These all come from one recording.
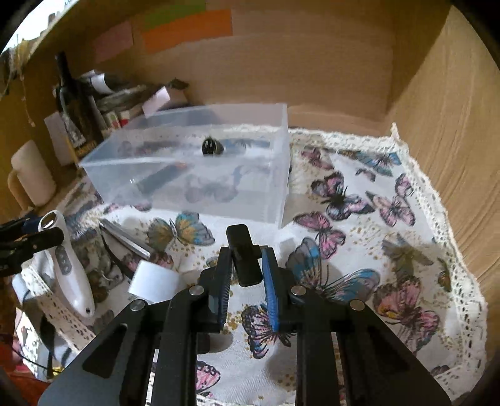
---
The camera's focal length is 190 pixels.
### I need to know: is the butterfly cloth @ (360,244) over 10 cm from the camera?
Yep

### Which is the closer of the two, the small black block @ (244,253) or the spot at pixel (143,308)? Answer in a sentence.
Of the two, the small black block @ (244,253) and the spot at pixel (143,308), the one nearest the camera is the spot at pixel (143,308).

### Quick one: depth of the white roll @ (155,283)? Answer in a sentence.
The white roll @ (155,283) has a depth from the camera of 11.6 cm.

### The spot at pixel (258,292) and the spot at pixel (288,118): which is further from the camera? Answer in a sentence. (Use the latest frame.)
Ranking the spot at pixel (258,292) and the spot at pixel (288,118) by depth, the farther comes out as the spot at pixel (288,118).

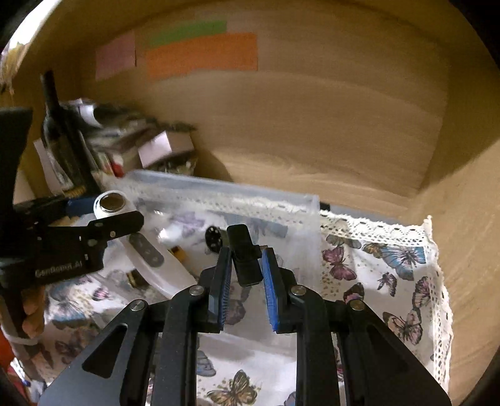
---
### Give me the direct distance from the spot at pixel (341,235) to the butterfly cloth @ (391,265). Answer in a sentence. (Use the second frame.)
The 3D distance between the spot at pixel (341,235) and the butterfly cloth @ (391,265) comes to 9.0 cm.

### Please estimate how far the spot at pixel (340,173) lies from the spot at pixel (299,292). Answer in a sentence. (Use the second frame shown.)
The straight-line distance between the spot at pixel (340,173) and the spot at pixel (299,292) is 27.1 cm.

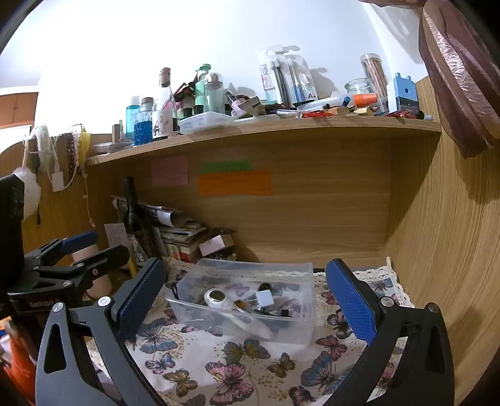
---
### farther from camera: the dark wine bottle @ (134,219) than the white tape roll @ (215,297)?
Yep

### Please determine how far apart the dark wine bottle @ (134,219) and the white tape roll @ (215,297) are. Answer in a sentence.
Going straight from the dark wine bottle @ (134,219) to the white tape roll @ (215,297) covers 26.1 cm.

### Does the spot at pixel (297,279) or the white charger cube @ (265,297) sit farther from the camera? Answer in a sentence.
Between the white charger cube @ (265,297) and the spot at pixel (297,279), the one that lies farther from the camera is the spot at pixel (297,279).

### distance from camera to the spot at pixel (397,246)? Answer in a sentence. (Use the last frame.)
In camera coordinates, the spot at pixel (397,246) has a depth of 33.3 cm.

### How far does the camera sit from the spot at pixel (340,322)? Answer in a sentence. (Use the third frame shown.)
The scene depth at the spot at pixel (340,322) is 27.8 cm.

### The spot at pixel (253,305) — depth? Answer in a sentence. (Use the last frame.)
The z-distance from the camera to the spot at pixel (253,305) is 36.7 cm.

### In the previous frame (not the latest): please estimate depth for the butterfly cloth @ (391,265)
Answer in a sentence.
Judging by eye, the butterfly cloth @ (391,265) is 20.5 cm from the camera.

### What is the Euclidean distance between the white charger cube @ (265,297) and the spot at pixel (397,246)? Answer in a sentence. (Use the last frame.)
The real-world distance between the white charger cube @ (265,297) and the spot at pixel (397,246) is approximately 32.2 cm.

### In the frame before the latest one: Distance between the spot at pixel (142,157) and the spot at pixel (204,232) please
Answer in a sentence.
The 3D distance between the spot at pixel (142,157) and the spot at pixel (204,232) comes to 17.1 cm.

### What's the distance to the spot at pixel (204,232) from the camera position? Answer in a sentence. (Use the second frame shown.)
The spot at pixel (204,232) sits 25.7 cm from the camera.

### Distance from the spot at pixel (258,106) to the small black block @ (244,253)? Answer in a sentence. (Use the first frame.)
The direct distance between the small black block @ (244,253) and the spot at pixel (258,106) works out to 22.0 cm.

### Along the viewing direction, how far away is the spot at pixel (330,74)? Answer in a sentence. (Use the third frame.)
From where the picture was taken, the spot at pixel (330,74) is about 37.0 cm away.

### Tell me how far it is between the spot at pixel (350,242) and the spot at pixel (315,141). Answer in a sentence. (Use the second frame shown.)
A string stretched from the spot at pixel (350,242) to the spot at pixel (315,141) would measure 16.0 cm.

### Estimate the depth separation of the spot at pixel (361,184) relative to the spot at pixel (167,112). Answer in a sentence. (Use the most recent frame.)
Depth-wise, the spot at pixel (361,184) exceeds the spot at pixel (167,112) by 9.1 cm.

